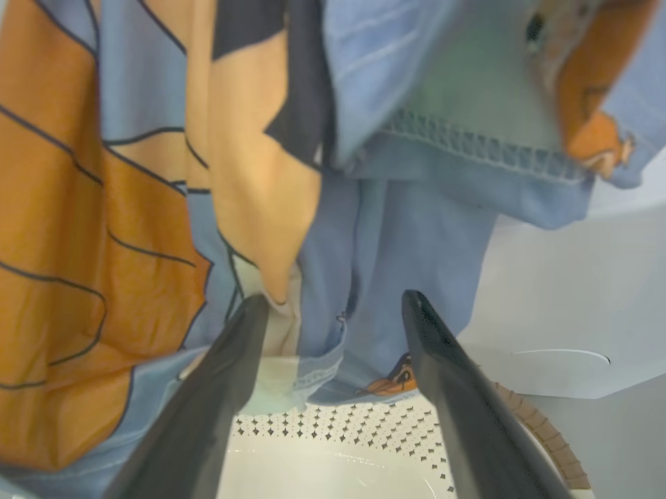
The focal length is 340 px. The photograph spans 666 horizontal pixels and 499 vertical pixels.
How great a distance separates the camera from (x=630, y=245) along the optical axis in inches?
5.54

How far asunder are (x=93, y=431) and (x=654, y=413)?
477mm

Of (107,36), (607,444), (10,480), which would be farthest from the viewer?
(607,444)

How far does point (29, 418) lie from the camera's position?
9.9 cm

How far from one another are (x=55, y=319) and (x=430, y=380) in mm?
106

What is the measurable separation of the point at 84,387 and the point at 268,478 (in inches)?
8.36

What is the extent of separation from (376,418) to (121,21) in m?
0.268

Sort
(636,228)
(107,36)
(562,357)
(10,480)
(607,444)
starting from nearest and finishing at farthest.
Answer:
1. (107,36)
2. (10,480)
3. (636,228)
4. (562,357)
5. (607,444)

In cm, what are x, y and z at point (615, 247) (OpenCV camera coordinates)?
(12.3, -0.1, 14.2)

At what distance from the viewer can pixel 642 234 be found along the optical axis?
134 millimetres

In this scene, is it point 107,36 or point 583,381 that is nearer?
point 107,36

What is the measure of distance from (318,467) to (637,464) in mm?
301

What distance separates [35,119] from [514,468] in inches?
4.70

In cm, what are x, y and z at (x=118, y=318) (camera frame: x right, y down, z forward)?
(-7.3, 2.4, 11.7)

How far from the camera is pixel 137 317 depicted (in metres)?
0.119

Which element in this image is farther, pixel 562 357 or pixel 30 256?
pixel 562 357

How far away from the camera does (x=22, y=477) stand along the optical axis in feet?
0.342

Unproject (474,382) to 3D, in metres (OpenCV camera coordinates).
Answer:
(0.030, 0.029, 0.073)

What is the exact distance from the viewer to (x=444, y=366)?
79 mm

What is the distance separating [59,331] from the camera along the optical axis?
0.338 feet

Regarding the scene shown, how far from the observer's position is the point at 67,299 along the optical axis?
0.102 m

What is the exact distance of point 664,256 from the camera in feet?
0.479
